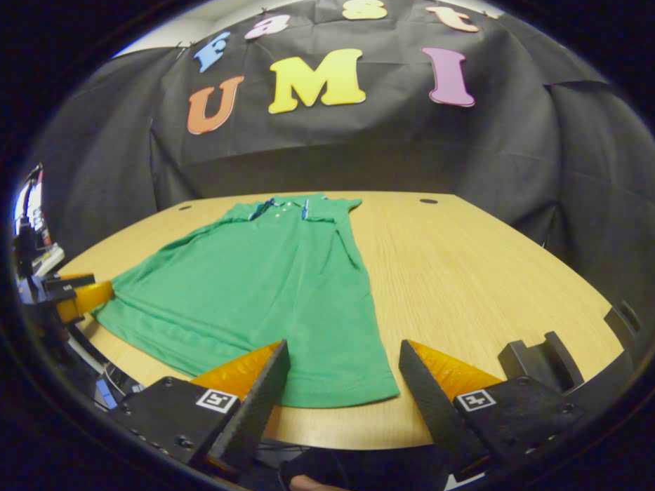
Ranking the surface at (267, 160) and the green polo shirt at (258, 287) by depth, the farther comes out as the surface at (267, 160).
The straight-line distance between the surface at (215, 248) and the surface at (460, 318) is 38 cm.
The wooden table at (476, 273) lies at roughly 25 cm from the camera.
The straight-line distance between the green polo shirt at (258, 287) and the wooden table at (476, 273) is 28 cm.
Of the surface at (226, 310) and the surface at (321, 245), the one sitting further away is the surface at (321, 245).
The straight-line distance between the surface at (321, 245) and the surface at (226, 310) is 18 cm.
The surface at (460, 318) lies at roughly 19 cm from the camera.
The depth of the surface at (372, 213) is 50 cm.
